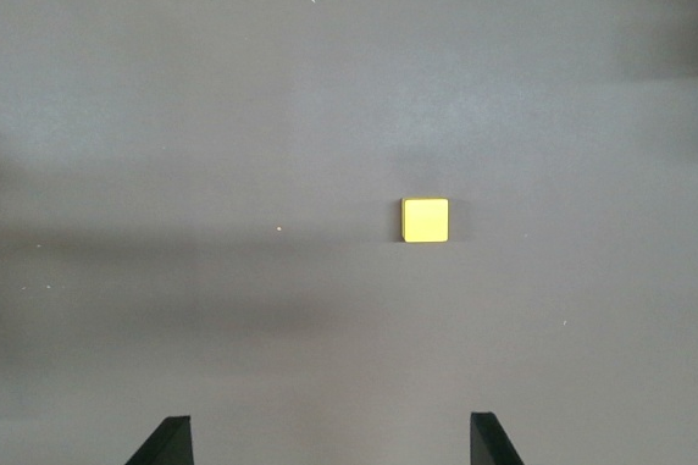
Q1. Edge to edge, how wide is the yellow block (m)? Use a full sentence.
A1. The estimated width of the yellow block is 0.052 meters.

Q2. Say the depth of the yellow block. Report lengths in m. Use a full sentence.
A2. Seen from the camera, the yellow block lies at a depth of 0.549 meters.

